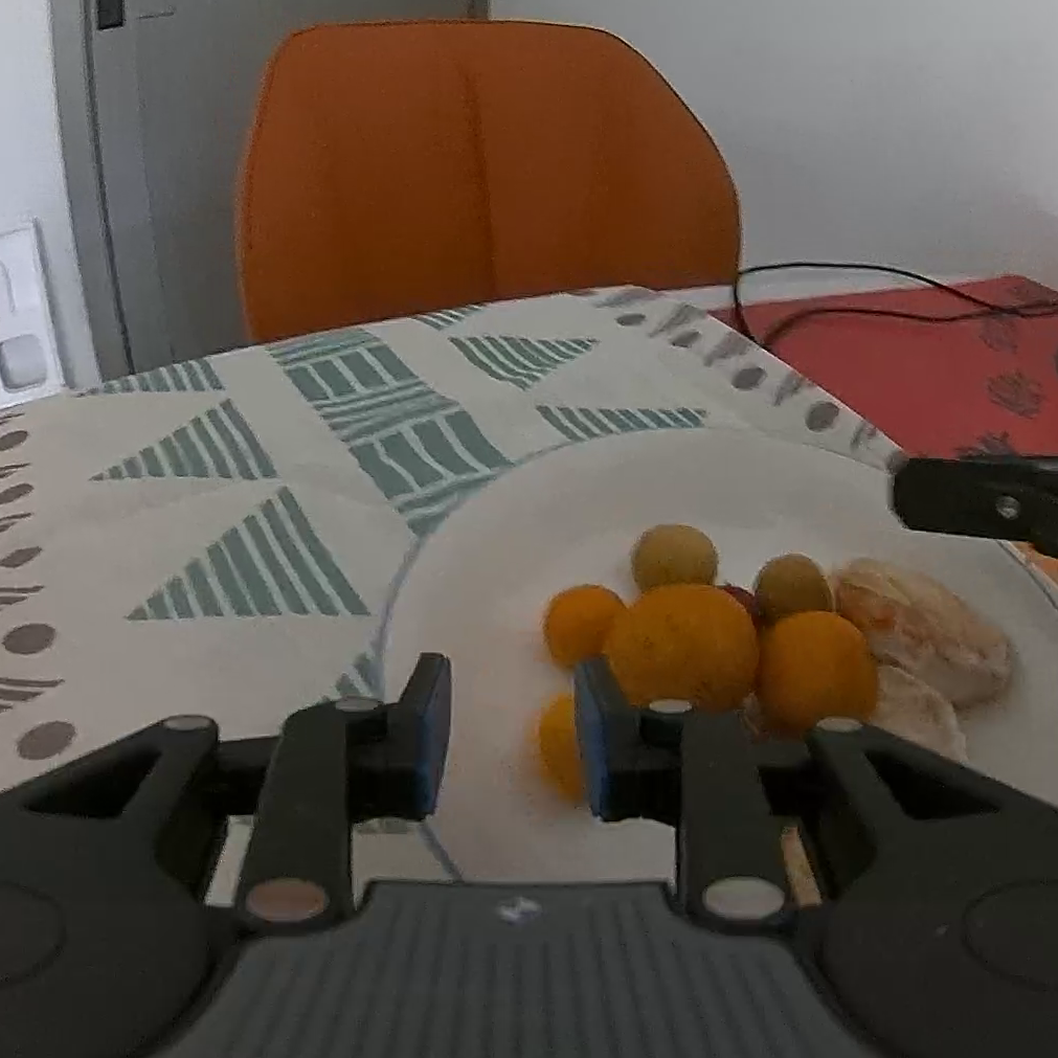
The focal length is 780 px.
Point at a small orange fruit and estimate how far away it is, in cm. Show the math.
Location: (579, 617)
Endpoints: (556, 662), (597, 585)
Apparent size = sqrt((597 - 556)**2 + (662 - 585)**2) = 87 px
Actual size ~ 2.5 cm
Distance = focal length * actual size / apparent size = 780 * 2.5 / 87 = 22.4 cm
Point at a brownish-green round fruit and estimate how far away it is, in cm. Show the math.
Location: (672, 556)
Endpoints: (631, 560), (716, 550)
Apparent size = sqrt((716 - 631)**2 + (560 - 550)**2) = 86 px
Actual size ~ 2.7 cm
Distance = focal length * actual size / apparent size = 780 * 2.7 / 86 = 24.5 cm
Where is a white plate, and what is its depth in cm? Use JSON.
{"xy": [562, 522], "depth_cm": 24.2}
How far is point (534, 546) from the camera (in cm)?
23.4
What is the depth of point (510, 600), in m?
0.220
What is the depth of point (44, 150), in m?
1.149
